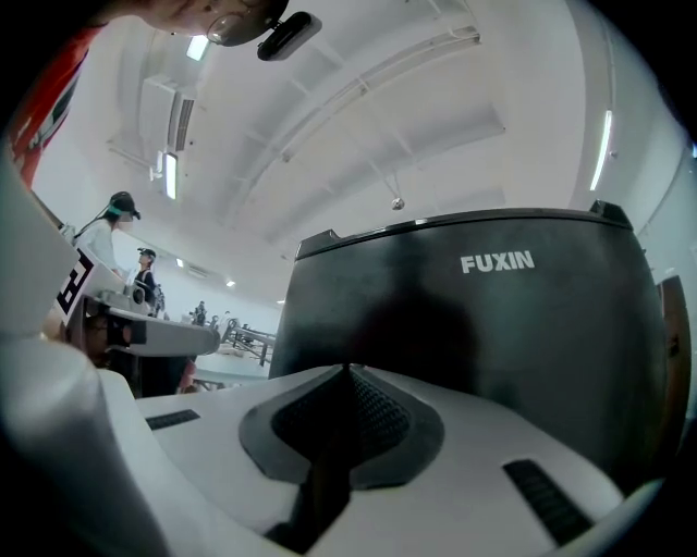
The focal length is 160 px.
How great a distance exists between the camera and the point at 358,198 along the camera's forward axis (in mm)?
2995

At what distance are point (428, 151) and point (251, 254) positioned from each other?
5240 mm

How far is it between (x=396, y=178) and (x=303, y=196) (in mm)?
1826

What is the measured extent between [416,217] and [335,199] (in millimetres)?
1737

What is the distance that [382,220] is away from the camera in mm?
3492

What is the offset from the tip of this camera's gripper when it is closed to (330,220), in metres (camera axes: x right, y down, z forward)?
(-0.388, -1.461, 3.582)

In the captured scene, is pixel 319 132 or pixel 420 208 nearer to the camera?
pixel 319 132

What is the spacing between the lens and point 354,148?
6.711ft

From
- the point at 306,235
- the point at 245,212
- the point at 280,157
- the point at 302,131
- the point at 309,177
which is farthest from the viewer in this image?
the point at 306,235

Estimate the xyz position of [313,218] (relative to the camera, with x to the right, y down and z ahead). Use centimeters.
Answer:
(-75.5, -137.3, 343.5)

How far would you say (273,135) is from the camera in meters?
1.74

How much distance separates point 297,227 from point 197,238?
137.01 inches

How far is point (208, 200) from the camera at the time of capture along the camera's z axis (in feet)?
9.46

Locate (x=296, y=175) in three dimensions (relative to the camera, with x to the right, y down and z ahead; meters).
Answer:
(-0.901, -1.867, 2.557)

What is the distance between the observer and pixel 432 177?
91.29 inches

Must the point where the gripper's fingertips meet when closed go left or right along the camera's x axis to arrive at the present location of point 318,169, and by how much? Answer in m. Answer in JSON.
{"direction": "left", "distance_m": 0.480}

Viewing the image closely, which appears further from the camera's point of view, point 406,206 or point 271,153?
point 406,206

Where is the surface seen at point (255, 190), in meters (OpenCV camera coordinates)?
(-1.726, -1.683, 2.615)

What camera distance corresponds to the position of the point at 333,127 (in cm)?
175.3

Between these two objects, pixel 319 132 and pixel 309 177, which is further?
pixel 309 177

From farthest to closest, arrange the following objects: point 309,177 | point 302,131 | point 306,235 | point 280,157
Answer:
point 306,235 → point 309,177 → point 280,157 → point 302,131

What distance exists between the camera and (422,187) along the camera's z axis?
2552 millimetres

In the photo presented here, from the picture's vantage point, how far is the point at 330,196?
2964mm

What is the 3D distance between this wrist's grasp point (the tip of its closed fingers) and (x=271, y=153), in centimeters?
290.1

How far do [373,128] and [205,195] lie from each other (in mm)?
3659

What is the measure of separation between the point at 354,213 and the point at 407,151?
5.694 feet
